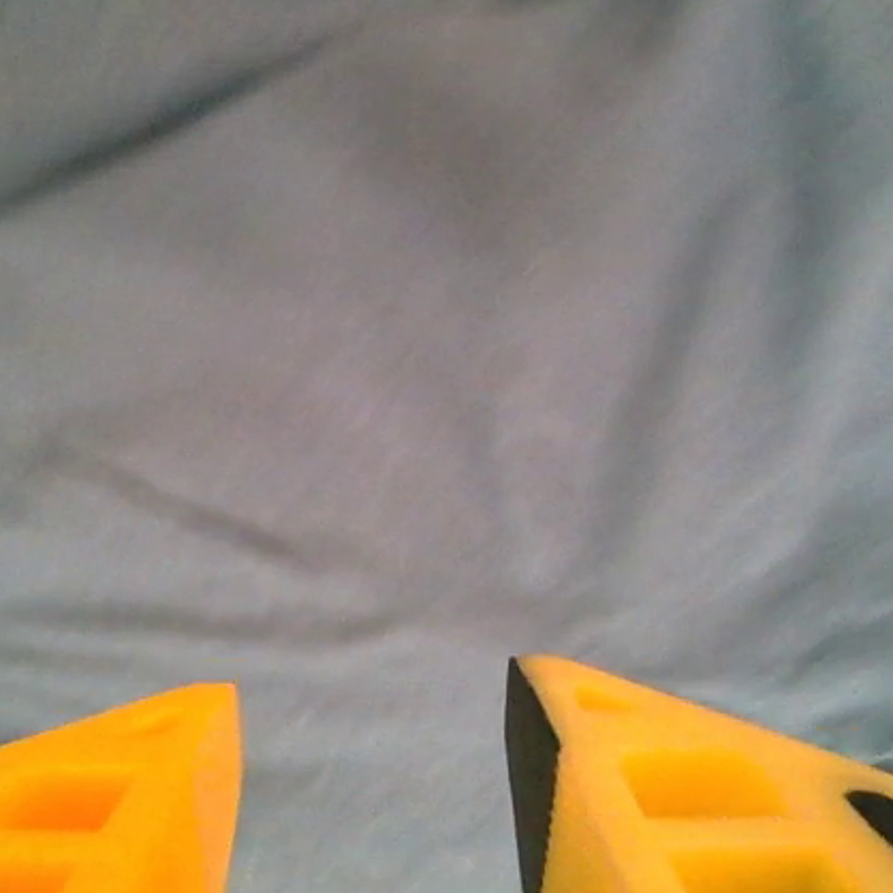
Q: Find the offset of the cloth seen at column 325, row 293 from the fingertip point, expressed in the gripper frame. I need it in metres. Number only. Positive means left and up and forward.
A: 0.009, 0.021, 0.078
